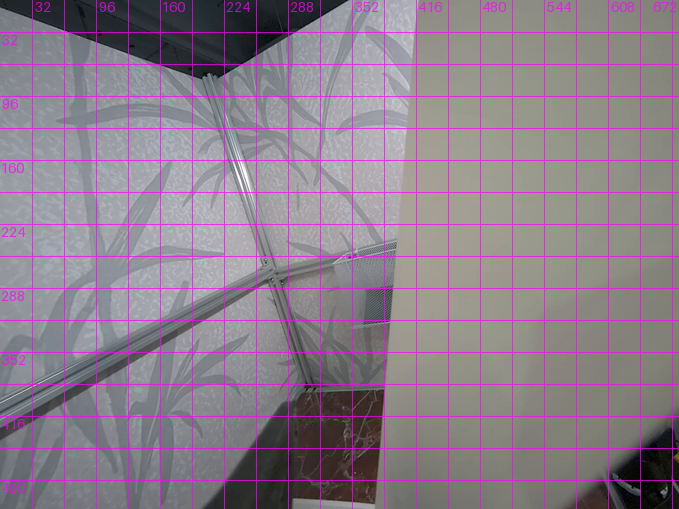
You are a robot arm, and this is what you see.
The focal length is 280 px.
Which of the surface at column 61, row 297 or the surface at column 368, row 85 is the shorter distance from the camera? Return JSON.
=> {"value": "surface at column 61, row 297"}
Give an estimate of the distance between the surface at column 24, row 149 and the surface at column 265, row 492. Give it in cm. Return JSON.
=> {"value_cm": 69.0}
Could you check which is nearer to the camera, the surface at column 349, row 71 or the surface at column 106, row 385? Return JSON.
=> {"value": "surface at column 106, row 385"}
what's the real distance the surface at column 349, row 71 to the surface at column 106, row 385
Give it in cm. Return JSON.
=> {"value_cm": 81.5}
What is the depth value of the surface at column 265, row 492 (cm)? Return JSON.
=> {"value_cm": 6.4}
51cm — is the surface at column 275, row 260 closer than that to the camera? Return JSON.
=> {"value": false}
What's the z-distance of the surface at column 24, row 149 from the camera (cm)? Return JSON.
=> {"value_cm": 50.1}
